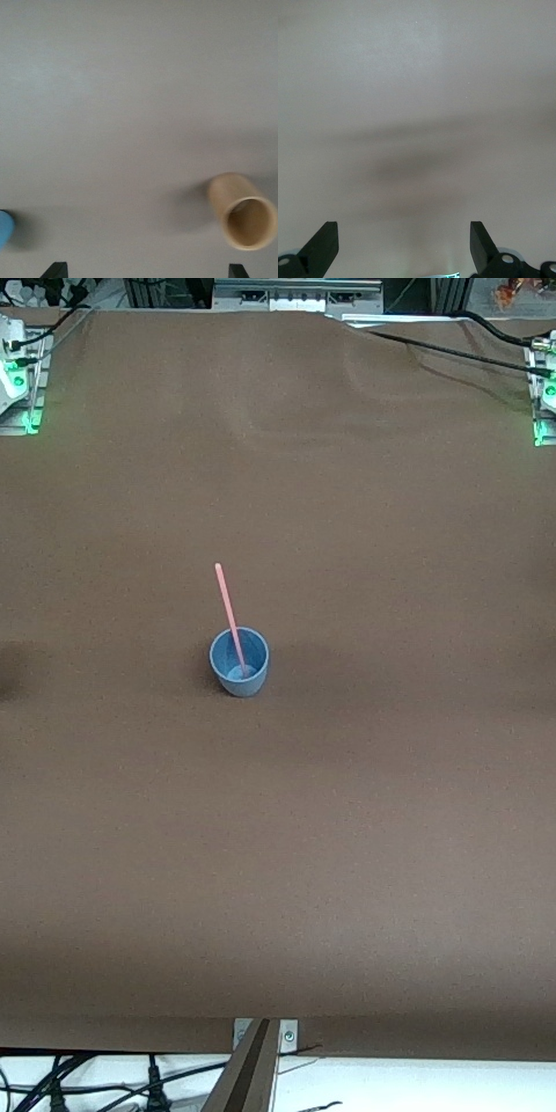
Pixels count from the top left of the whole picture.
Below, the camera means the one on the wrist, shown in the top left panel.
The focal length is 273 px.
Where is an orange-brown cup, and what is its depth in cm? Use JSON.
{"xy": [245, 212], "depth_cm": 47.8}
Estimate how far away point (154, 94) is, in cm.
44.8
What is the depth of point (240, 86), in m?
0.45
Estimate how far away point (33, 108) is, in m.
0.45
